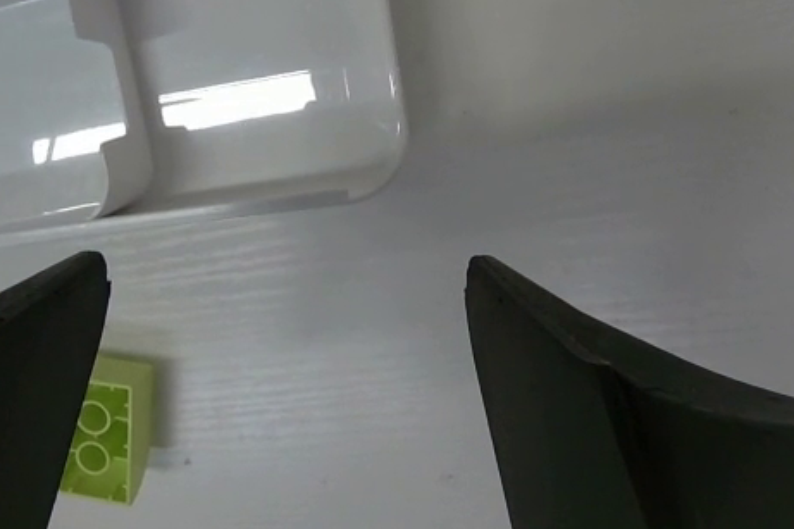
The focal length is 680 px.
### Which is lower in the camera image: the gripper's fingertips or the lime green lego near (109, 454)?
The lime green lego near (109, 454)

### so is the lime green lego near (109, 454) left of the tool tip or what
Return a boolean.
True

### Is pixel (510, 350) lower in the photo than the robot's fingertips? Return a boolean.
True

